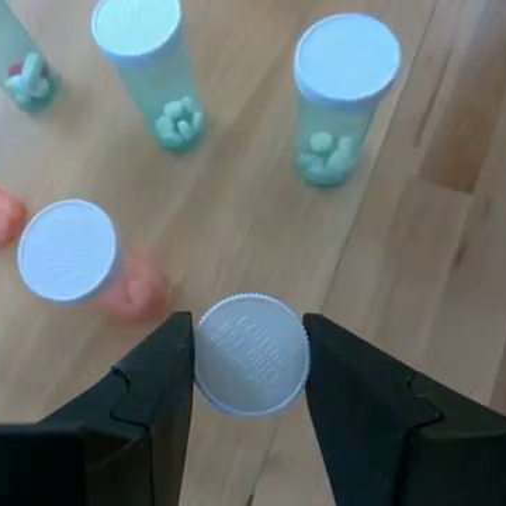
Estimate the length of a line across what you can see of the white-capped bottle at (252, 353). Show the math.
Real span ≈ 2.6 cm
Opposite edges: (252, 293), (252, 416)
Apparent span = 416 - 293 = 123 px
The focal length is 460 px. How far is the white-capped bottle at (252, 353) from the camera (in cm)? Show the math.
Depth = focal length × real span / apparent span = 460 × 2.6 / 123 = 9.7 cm
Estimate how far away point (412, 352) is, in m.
0.29
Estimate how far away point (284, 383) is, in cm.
9.7
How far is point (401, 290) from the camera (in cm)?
29.7
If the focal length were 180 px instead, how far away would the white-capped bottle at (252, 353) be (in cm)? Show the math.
Depth = focal length × real span / apparent span = 180 × 2.6 / 123 = 3.8 cm
